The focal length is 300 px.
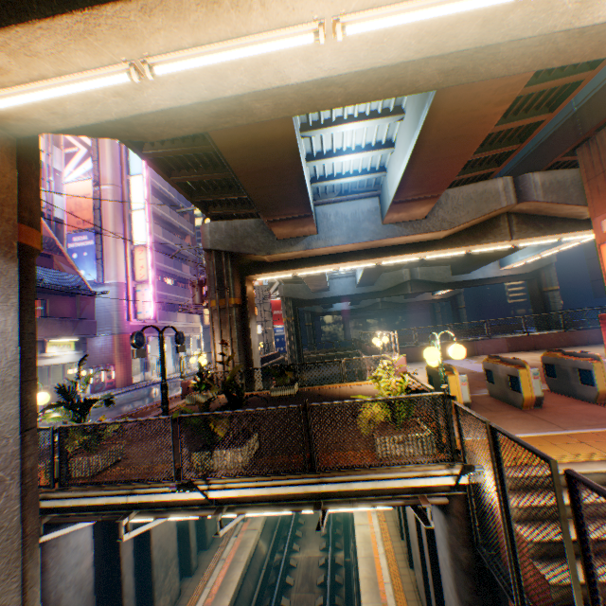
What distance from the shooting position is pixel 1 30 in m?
3.36

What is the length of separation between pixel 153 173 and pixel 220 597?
36.4 meters

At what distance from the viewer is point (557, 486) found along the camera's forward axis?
112 inches

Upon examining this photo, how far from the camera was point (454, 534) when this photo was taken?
17.7 ft

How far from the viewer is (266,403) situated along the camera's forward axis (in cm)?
1186

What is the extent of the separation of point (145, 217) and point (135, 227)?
1326mm

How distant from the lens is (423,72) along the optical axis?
17.4ft

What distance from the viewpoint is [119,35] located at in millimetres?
3545

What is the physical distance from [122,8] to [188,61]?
780 mm

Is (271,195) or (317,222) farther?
(317,222)

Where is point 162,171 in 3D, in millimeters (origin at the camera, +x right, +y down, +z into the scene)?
(-5293, -4937, 11406)

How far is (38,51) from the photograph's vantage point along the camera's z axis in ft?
11.9

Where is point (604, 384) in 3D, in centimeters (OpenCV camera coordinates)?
(745, 202, 748)

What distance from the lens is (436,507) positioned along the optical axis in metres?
6.10

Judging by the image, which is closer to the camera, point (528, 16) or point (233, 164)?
point (528, 16)

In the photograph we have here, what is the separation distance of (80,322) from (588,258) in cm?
5873

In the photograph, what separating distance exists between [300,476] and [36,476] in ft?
14.6

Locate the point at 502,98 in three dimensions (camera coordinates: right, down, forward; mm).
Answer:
(4857, -4972, 7383)

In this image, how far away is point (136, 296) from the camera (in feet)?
91.2

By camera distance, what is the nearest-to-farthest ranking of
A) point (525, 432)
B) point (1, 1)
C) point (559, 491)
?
point (559, 491)
point (1, 1)
point (525, 432)

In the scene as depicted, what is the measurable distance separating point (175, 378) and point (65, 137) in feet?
79.2

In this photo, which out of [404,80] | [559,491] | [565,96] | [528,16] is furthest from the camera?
[565,96]

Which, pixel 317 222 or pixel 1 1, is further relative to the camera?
pixel 317 222
